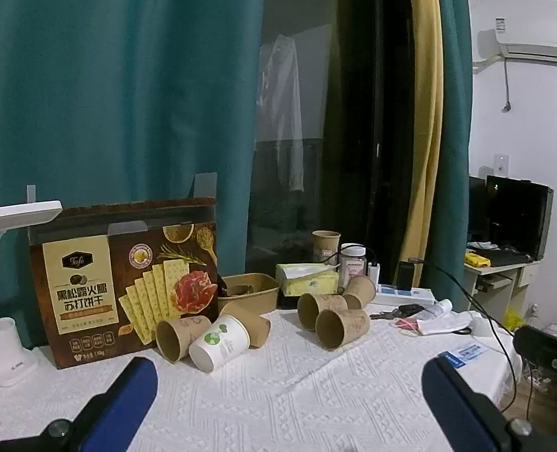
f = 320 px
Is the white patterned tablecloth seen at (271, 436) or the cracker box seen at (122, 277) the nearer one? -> the white patterned tablecloth
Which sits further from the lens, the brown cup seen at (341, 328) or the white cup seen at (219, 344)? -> the brown cup
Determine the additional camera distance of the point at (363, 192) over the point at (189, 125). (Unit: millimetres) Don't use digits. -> seven hundred thirty-three millimetres
